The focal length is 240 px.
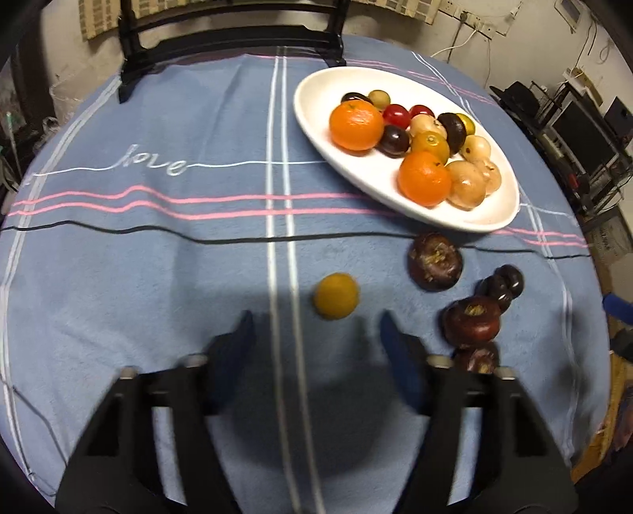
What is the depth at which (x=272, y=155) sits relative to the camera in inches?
7.59

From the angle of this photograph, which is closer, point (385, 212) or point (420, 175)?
point (420, 175)

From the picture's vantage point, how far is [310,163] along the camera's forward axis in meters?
0.195

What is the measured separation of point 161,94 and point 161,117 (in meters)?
0.072

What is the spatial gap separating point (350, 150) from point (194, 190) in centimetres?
13.5

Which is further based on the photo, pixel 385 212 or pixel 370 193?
pixel 385 212

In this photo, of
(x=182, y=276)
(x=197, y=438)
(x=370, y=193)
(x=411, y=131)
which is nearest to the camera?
(x=197, y=438)

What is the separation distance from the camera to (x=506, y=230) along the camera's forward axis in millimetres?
191

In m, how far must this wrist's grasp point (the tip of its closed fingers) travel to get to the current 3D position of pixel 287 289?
0.026

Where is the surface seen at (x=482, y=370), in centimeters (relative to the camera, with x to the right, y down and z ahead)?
(10.9, 7.9, 11.9)

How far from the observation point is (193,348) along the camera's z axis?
11.7cm

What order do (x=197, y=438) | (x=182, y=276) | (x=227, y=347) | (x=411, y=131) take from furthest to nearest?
(x=411, y=131) → (x=182, y=276) → (x=227, y=347) → (x=197, y=438)

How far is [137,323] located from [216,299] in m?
0.056

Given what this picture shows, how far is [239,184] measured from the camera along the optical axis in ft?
0.572

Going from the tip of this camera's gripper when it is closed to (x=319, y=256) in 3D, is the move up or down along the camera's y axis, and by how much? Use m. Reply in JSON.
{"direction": "up", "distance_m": 0.031}

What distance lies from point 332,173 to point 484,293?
0.507 ft

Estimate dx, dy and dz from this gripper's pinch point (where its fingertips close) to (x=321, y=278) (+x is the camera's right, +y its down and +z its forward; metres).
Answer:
(0.004, -0.017, 0.023)

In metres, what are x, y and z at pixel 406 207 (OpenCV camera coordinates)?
(0.057, -0.028, 0.146)

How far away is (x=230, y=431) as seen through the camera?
0.100 m

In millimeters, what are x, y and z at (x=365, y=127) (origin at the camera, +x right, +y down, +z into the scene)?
(39, -98, 172)

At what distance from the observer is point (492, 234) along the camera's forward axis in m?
0.190

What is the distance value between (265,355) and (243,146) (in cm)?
16.8

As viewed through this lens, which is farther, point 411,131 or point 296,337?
point 411,131

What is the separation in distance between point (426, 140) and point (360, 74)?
0.155 m

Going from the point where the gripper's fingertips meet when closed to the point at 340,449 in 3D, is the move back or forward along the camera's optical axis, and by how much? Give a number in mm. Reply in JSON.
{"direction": "back", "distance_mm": 26}

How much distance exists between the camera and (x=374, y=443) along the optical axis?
0.107 metres

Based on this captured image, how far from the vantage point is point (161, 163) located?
0.171 m
